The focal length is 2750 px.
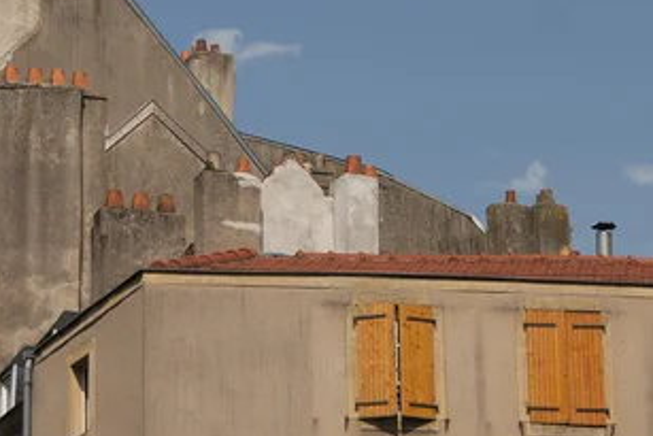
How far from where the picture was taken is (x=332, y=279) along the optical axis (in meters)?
31.0

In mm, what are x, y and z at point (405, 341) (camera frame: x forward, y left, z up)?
(30751, -880, -1379)

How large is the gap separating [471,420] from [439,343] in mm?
943

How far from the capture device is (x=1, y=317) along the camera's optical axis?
4111 centimetres

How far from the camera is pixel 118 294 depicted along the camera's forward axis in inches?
1236

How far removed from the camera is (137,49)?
1836 inches

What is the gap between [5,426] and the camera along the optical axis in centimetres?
3454

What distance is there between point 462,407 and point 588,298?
2022mm

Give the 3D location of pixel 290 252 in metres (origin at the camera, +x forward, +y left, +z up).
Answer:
(36.85, 0.48, -0.46)

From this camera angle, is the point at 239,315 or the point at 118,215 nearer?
the point at 239,315

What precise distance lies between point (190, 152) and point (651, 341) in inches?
579

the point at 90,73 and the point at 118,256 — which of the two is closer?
the point at 118,256

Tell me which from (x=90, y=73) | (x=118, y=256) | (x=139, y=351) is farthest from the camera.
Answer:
(x=90, y=73)

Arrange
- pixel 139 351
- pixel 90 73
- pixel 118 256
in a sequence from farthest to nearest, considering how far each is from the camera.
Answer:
1. pixel 90 73
2. pixel 118 256
3. pixel 139 351

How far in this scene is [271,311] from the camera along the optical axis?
30872 millimetres

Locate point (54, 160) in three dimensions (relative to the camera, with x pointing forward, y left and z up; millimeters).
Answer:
(42367, 4182, 881)

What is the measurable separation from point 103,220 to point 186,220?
200 cm

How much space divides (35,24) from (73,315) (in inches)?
480

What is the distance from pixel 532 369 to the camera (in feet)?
102

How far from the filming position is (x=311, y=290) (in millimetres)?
30948

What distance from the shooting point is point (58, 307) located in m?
41.4

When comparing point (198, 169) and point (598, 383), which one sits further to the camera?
point (198, 169)

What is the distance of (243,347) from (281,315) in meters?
0.57
